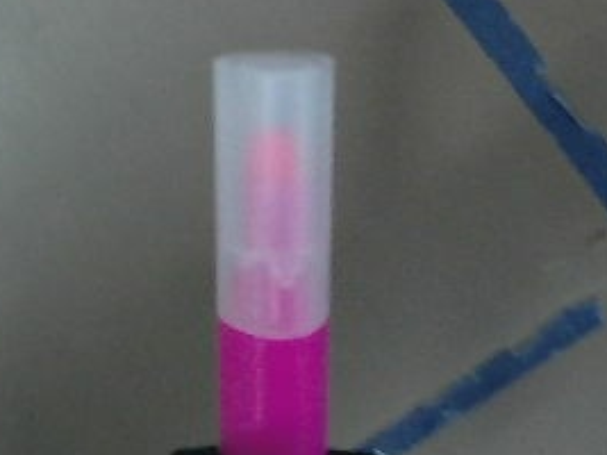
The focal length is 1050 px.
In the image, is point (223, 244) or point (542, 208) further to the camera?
point (542, 208)

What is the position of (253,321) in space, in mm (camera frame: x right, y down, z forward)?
(-7, 13, 149)

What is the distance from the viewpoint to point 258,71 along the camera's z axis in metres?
0.145

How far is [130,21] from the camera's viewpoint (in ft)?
0.838

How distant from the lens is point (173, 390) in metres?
0.290

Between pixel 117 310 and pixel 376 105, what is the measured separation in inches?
3.44

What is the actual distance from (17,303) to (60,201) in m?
0.032

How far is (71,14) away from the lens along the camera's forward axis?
254 millimetres

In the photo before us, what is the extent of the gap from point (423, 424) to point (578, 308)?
0.052 metres

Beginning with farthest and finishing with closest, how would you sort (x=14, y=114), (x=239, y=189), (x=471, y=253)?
(x=471, y=253), (x=14, y=114), (x=239, y=189)

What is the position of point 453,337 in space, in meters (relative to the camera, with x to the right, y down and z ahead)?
(0.039, 0.029, 0.290)

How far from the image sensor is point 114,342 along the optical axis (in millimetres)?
284

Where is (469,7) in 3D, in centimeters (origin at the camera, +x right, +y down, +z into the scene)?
(4.0, -5.4, 26.0)

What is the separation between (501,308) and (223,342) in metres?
0.149

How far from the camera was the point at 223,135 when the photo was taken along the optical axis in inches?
5.86

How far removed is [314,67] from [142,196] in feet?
0.434

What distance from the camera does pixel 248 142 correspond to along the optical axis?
14.6 cm

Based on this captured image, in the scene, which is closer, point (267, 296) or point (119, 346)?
point (267, 296)

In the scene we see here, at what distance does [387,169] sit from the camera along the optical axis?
273 millimetres

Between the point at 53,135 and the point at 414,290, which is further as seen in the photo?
the point at 414,290

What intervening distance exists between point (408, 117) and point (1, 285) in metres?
0.116

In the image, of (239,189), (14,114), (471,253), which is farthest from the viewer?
(471,253)

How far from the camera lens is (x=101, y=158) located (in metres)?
0.267
